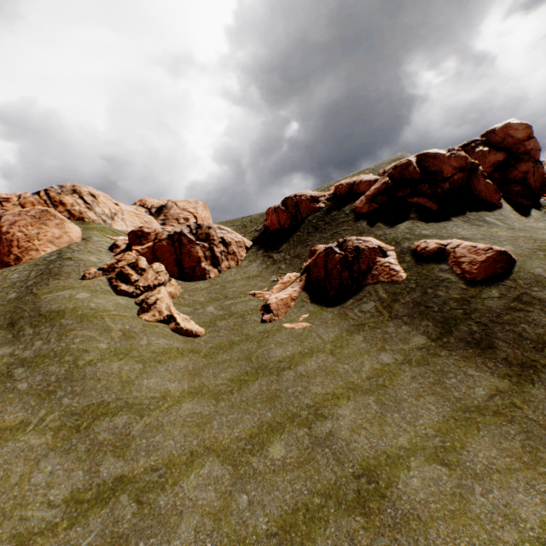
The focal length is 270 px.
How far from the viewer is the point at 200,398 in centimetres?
1233

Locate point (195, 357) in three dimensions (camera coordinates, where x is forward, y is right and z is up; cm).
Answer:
(1505, -426, -468)

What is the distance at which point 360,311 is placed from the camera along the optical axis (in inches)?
642

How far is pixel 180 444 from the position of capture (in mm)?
10273

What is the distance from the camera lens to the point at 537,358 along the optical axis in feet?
35.0

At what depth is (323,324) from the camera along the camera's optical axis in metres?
16.3

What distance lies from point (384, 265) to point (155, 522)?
16.6m

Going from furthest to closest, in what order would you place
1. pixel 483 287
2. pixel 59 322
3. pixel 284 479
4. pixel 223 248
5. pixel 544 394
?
pixel 223 248 → pixel 59 322 → pixel 483 287 → pixel 544 394 → pixel 284 479

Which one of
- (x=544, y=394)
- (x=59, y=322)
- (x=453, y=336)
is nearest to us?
(x=544, y=394)

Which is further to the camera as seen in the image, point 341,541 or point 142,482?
point 142,482

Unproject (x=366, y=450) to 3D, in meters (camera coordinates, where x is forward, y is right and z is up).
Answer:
(9.09, 3.11, -5.93)

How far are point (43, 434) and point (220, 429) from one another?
22.0 feet

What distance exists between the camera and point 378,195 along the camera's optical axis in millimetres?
23812

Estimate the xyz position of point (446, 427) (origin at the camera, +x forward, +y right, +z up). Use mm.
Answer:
(9508, 6046, -5393)

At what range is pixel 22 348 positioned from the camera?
549 inches

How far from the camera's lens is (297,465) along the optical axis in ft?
30.1

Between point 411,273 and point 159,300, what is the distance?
16568mm

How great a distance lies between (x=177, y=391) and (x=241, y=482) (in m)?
5.24

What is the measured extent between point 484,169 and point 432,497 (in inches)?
1233

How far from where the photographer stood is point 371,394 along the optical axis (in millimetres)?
11305

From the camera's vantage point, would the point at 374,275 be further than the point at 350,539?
Yes

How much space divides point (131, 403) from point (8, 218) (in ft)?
87.4

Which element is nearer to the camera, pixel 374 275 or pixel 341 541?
pixel 341 541
